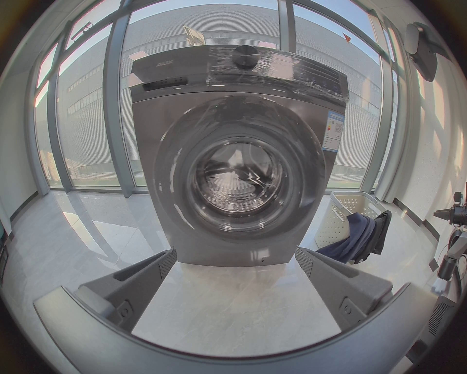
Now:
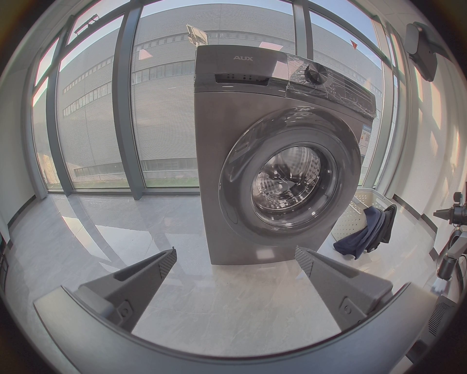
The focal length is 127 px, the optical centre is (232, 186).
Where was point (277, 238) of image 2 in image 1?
[229, 242]
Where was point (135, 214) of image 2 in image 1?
[123, 211]
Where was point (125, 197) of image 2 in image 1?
[117, 194]
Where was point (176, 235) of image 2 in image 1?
[154, 232]
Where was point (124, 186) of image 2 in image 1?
[117, 184]
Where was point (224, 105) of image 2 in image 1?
[153, 111]
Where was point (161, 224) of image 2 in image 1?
[142, 221]
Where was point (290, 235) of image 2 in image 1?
[244, 241]
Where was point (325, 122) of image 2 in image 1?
[257, 111]
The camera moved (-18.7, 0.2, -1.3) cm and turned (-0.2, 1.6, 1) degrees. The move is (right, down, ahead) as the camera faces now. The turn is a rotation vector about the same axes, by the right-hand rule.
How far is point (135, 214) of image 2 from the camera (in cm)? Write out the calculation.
Same point in image 1: (123, 211)
Lens distortion: too large to triangulate
Depth ≈ 88.0 cm
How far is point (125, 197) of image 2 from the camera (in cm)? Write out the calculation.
Same point in image 1: (117, 194)
Lens distortion: too large to triangulate
Depth ≈ 108.7 cm
